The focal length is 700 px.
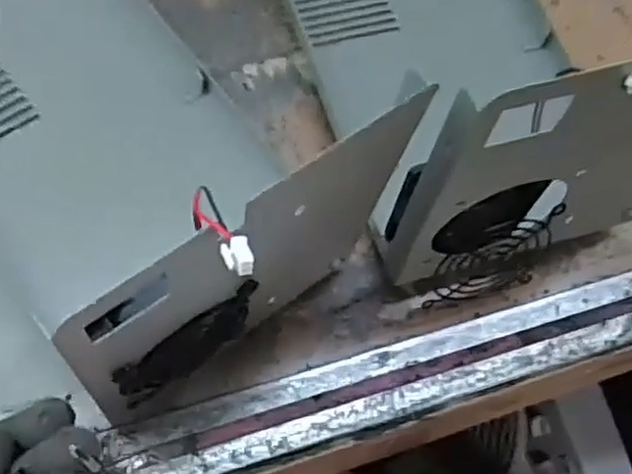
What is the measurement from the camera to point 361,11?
47.2 cm

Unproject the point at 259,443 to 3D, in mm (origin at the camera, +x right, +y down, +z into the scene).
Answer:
(-29, 106, 347)

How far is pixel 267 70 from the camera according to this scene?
0.453 meters

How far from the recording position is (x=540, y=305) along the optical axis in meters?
0.394

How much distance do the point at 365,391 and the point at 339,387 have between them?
14mm

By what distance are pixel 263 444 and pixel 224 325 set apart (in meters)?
0.078

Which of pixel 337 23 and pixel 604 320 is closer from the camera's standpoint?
pixel 604 320

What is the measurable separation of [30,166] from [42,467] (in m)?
0.175

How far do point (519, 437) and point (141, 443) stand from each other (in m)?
0.455

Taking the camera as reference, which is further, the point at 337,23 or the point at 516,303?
the point at 337,23

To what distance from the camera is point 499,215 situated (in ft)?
1.168

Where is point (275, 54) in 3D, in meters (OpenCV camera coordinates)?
(-0.026, -0.114, 0.463)

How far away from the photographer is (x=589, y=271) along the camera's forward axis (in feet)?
1.348

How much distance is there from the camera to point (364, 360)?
37.2 centimetres

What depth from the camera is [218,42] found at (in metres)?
0.462

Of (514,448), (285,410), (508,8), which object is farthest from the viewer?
(514,448)

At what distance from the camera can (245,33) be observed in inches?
18.40

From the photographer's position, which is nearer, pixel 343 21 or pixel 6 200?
pixel 6 200

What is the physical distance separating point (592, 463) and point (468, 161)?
45.3 centimetres

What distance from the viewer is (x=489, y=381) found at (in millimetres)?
371

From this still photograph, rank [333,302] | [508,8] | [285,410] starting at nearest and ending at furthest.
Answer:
[285,410] < [333,302] < [508,8]

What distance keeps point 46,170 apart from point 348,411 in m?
0.210

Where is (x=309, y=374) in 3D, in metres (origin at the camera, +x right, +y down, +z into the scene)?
(-0.004, 0.074, 0.368)
